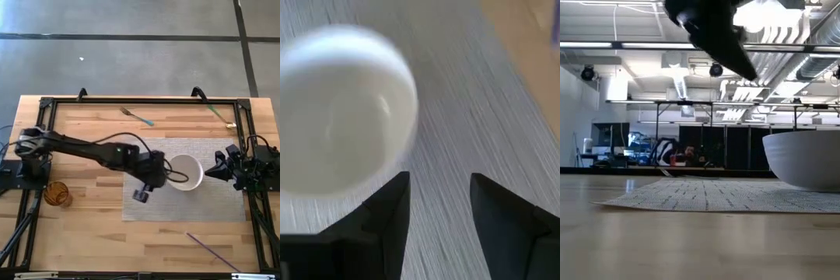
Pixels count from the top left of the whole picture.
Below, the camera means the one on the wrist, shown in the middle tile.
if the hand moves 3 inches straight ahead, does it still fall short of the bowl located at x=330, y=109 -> Yes
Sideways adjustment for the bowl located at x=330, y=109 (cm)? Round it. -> 12 left
